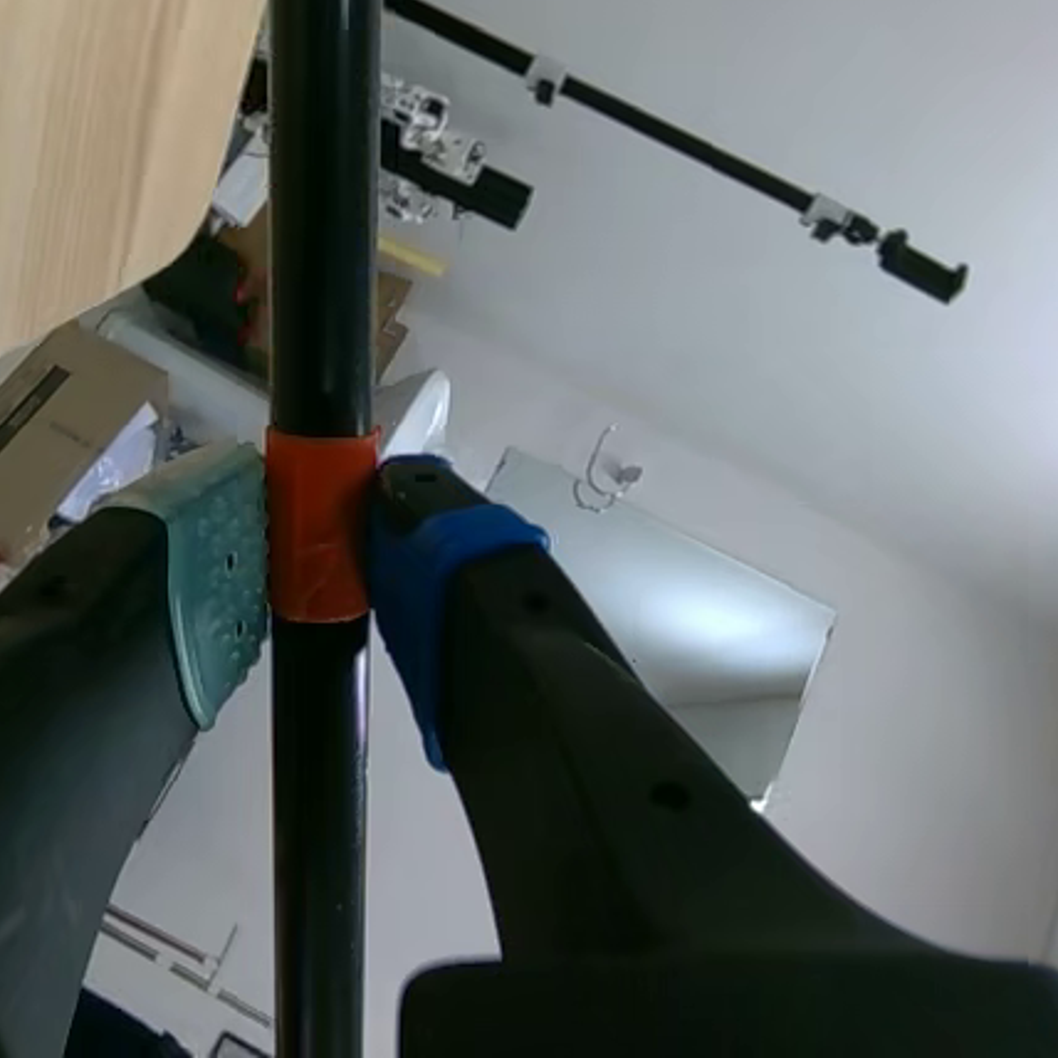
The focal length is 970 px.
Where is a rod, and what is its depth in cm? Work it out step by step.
Position in the image: (325, 196)
Endpoints: (265, 464), (371, 465)
Span in pixels = sqrt((371 - 265)^2 + (465 - 464)^2) = 106 px
True span ≈ 1.2 cm
Distance = focal length * true span / span in pixels = 970 * 1.2 / 106 = 11.0 cm
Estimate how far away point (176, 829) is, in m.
2.144
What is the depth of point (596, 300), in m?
2.139
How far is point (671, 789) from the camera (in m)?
0.065
